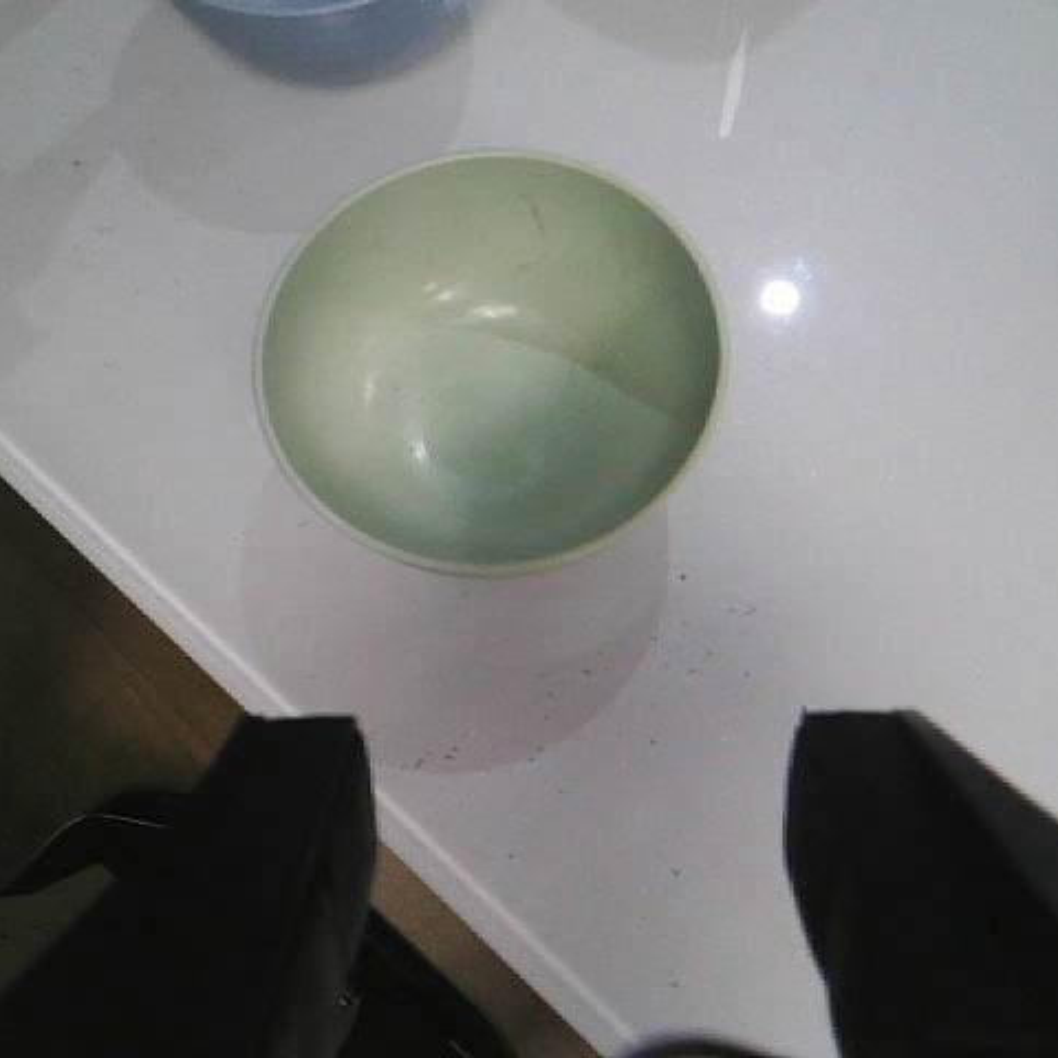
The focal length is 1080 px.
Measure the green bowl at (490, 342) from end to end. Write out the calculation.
True span ≈ 12.9 cm
Edges: (333, 518), (647, 204)
Apparent span = √((647 - 333)² + (518 - 204)²) = 444 px
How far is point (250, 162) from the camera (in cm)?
40.0
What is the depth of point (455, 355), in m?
0.35
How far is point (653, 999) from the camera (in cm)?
30.3
